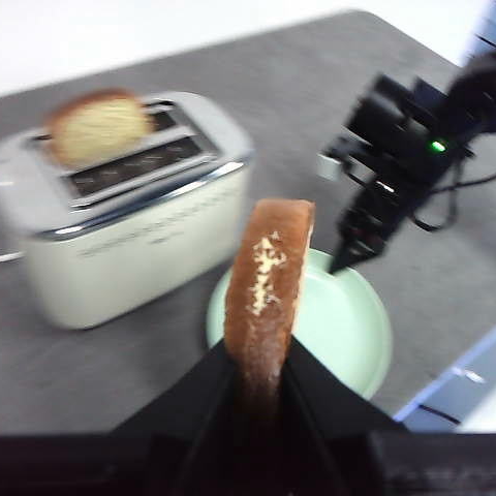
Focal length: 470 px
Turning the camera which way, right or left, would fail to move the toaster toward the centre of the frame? right
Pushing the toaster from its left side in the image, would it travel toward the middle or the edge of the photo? the middle
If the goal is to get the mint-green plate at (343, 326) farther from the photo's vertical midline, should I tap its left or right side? left
